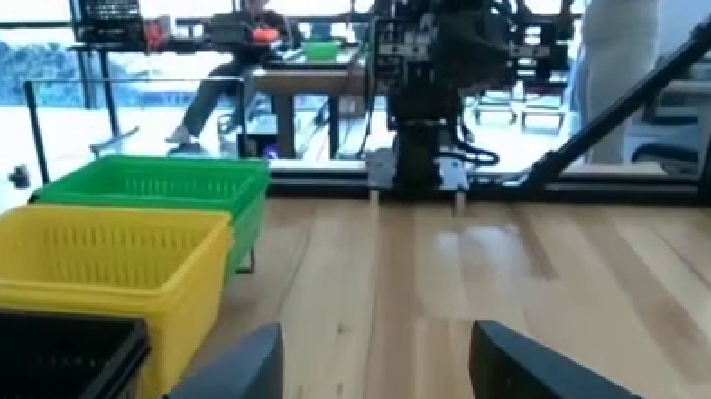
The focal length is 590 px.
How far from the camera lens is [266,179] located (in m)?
0.494

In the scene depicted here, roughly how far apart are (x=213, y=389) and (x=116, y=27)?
354.6 centimetres

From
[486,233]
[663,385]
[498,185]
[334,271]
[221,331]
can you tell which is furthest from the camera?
[498,185]

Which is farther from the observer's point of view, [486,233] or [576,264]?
[486,233]

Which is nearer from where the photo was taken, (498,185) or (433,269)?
(433,269)

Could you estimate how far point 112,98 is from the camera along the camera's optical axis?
3.734 m

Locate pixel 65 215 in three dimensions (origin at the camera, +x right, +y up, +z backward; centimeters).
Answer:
(-19.2, -1.1, -37.6)

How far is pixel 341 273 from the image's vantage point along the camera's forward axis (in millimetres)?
557

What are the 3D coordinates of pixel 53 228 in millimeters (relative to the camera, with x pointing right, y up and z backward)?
(-203, -19, -379)

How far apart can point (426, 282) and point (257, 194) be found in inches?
7.10

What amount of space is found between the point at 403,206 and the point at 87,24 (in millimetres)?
3137

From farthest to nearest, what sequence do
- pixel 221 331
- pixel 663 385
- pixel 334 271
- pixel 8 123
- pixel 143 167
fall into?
pixel 8 123 > pixel 334 271 > pixel 143 167 > pixel 221 331 > pixel 663 385

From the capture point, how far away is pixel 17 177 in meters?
3.616

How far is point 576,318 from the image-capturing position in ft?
1.578

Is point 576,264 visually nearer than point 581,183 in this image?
Yes

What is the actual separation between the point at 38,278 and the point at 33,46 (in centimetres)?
418.3

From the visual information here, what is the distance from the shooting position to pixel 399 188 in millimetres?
750

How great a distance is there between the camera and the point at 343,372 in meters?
0.406

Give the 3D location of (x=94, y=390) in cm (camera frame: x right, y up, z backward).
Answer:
(-9.6, -7.0, -20.5)

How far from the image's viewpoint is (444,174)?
0.782 metres

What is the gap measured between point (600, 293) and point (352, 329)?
0.227 meters

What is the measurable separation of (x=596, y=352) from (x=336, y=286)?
221 mm

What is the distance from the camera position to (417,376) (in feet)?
1.321
